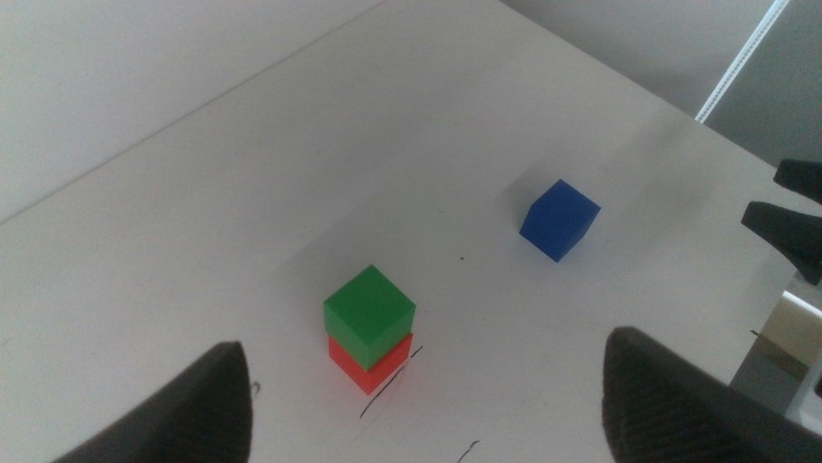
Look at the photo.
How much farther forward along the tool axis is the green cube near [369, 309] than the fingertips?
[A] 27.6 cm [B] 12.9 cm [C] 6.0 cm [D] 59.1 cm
A
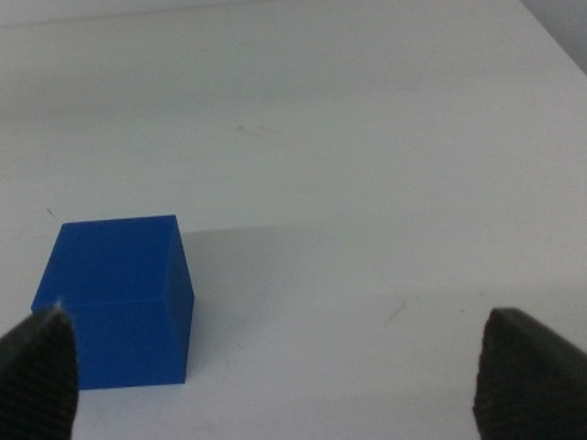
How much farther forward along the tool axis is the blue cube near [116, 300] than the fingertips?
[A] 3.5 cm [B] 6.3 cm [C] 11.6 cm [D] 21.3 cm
C
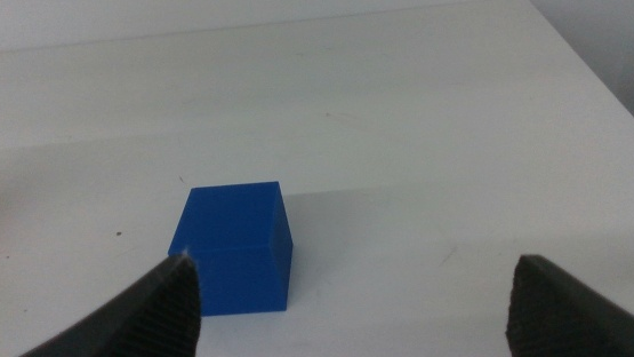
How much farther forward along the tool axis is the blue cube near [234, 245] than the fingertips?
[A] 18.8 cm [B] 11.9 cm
B
